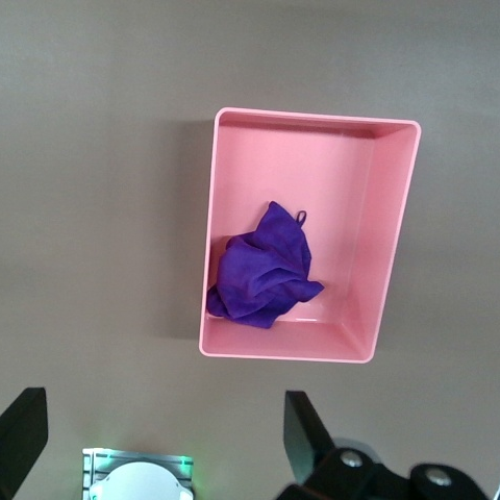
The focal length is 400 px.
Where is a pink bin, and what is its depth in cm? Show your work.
Position in the image: (341, 169)
Edges: (208, 231), (396, 244)
Size in pixels = √((396 − 208)² + (244 − 231)²) = 188 px
Real size ≈ 25.5 cm
Distance from the camera = focal length × real size ÷ size in pixels = 400 × 25.5 ÷ 188 = 54.3 cm
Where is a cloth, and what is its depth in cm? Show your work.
Position in the image: (264, 263)
Edges: (220, 316), (305, 237)
Size in pixels = √((305 − 220)² + (316 − 237)²) = 116 px
Real size ≈ 17.4 cm
Distance from the camera = focal length × real size ÷ size in pixels = 400 × 17.4 ÷ 116 = 60.0 cm
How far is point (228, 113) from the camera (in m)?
0.482
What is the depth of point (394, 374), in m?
0.672
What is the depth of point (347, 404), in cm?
68.9
